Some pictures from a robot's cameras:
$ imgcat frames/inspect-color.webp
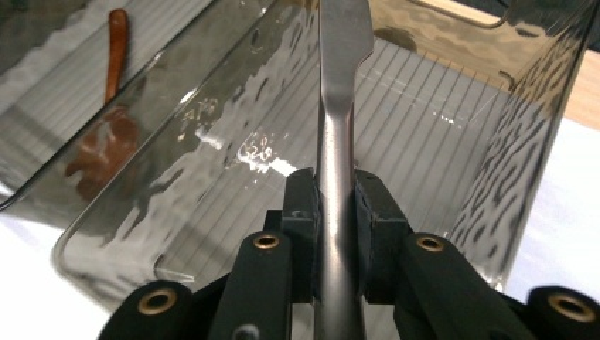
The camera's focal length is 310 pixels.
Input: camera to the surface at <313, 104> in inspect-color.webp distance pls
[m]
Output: 0.230m
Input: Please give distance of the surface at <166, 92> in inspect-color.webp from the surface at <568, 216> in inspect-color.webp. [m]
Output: 0.251m
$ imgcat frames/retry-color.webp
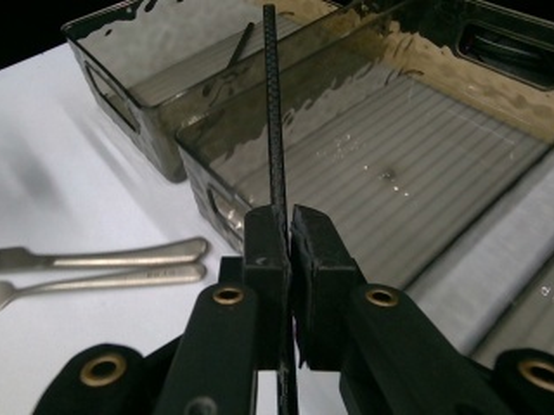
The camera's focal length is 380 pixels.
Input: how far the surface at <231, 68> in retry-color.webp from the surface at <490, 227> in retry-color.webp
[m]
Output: 0.205m
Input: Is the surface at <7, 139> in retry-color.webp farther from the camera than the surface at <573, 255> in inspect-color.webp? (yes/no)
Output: yes
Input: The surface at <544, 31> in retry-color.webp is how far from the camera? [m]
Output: 0.283m
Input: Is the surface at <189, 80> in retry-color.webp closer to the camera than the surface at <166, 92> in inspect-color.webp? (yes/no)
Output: no
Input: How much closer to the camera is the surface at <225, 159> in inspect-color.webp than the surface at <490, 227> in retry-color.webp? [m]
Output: 0.053m
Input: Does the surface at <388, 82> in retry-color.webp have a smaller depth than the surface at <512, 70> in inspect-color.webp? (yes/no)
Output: no
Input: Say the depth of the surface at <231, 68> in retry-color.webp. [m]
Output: 0.258m
